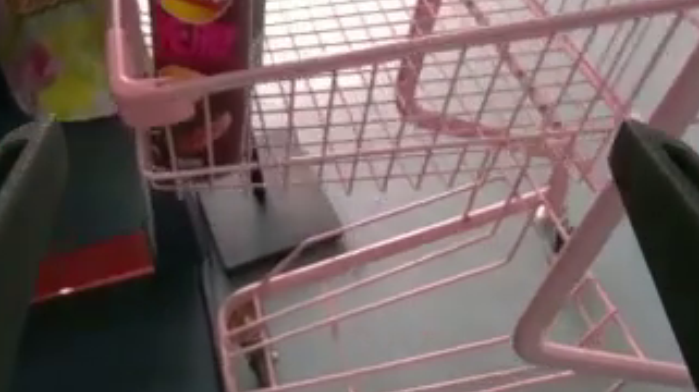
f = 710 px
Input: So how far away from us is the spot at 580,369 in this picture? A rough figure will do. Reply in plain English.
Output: Its depth is about 74 centimeters.
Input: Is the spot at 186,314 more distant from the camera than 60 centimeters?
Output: Yes.
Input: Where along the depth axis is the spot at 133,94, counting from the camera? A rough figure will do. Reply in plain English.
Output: It's about 42 centimeters away.
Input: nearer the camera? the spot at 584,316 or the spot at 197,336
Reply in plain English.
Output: The spot at 197,336 is nearer the lens.
